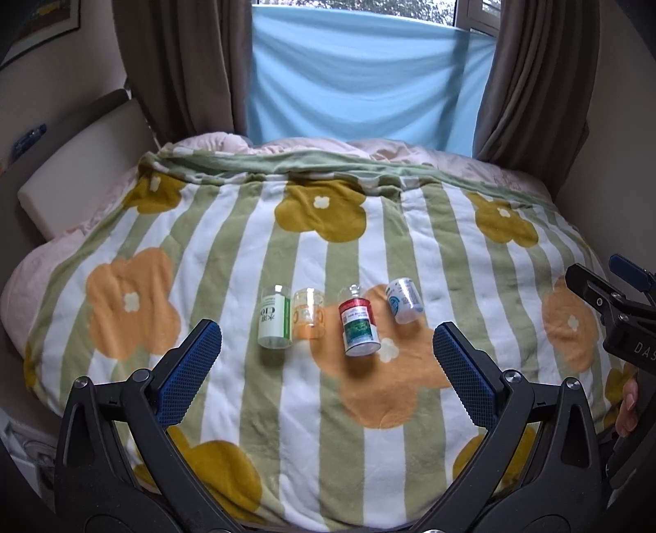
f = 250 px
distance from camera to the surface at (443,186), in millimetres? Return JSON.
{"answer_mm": 736}
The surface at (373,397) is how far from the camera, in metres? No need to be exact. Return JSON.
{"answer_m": 0.40}
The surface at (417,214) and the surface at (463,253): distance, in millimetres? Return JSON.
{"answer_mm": 175}
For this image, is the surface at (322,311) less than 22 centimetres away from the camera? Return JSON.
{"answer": false}
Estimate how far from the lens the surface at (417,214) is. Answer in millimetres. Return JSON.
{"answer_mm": 687}
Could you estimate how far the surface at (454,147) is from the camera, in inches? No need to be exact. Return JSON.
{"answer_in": 43}
